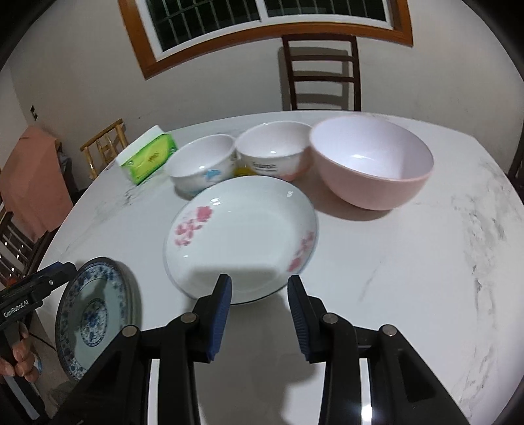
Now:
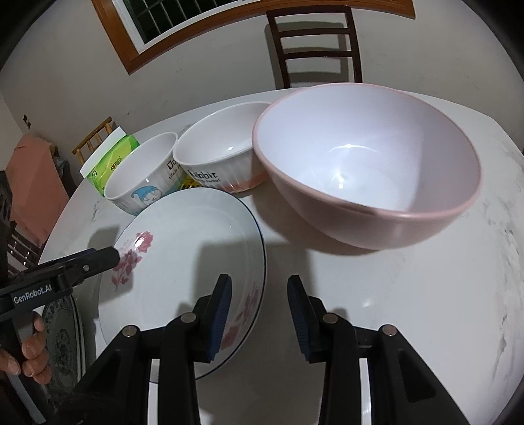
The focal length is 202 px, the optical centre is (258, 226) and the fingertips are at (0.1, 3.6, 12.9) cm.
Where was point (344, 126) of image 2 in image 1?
[355, 144]
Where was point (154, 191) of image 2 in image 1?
[219, 174]
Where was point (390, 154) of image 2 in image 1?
[384, 164]
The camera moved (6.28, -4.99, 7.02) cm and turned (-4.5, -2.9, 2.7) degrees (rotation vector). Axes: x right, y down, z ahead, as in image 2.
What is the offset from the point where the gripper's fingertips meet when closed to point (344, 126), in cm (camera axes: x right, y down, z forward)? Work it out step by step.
Match in image 1: (355, 144)
Lens distortion: too large to triangulate
Depth ≈ 15.7 cm
Right of the camera ≈ 7.9 cm
Down from the camera ≈ -9.2 cm
From the fingertips = (right, down, depth) − fingertips = (7.9, -9.2, 15.7) − (0.1, 3.6, 12.9) = (7.8, -12.8, 2.8) cm
Would closing now pinch that exact spot? no
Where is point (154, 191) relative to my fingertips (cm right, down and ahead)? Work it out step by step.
Match in image 1: (219, 174)
Lens distortion: too large to triangulate
Depth ≈ 18.2 cm
Right of the camera ≈ -10.5 cm
Down from the camera ≈ -3.6 cm
From the fingertips = (right, down, depth) − fingertips = (-10.5, -3.6, 18.2) − (0.1, 3.6, 12.9) = (-10.6, -7.2, 5.3) cm
Would closing now pinch that exact spot? no
